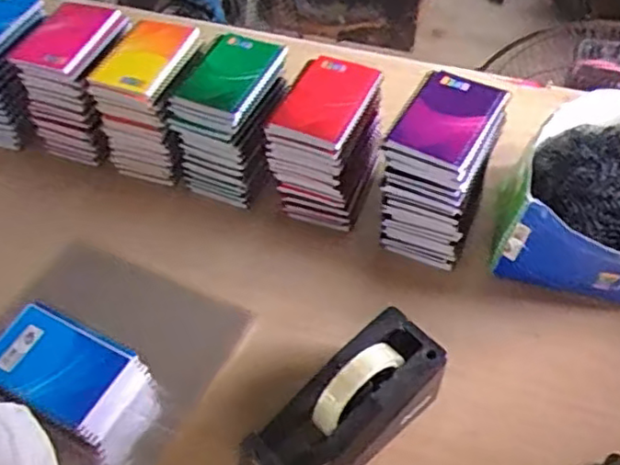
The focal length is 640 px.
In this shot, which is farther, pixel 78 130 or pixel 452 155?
pixel 78 130

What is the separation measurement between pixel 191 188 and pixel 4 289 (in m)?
0.26

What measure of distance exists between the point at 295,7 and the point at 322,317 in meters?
2.02

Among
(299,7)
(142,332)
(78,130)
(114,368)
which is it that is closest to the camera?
(114,368)

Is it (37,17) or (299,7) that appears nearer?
(37,17)

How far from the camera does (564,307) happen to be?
730 mm

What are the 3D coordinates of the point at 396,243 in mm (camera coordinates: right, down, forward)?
(106, 13, 777)

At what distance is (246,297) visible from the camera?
29.20 inches

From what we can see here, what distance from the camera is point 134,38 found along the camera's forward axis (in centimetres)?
83.6

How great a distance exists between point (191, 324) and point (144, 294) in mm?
73

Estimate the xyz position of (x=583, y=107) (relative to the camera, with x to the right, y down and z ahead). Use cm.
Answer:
(33.9, -15.6, 78.8)

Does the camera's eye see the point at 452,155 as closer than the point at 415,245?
Yes

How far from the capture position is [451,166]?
659 mm

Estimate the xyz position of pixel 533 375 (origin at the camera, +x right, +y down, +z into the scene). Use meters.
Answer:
(0.238, 0.152, 0.677)

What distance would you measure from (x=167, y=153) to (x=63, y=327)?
27.6 cm

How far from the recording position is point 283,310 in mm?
734

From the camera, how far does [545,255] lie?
0.69m

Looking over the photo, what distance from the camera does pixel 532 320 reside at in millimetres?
724

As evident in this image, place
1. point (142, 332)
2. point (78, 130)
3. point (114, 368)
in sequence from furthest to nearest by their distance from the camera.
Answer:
point (78, 130) → point (142, 332) → point (114, 368)

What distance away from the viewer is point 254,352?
0.70 meters

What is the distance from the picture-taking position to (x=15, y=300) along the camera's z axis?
757mm

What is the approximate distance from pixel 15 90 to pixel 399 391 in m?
0.65

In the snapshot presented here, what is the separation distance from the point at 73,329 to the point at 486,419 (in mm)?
437
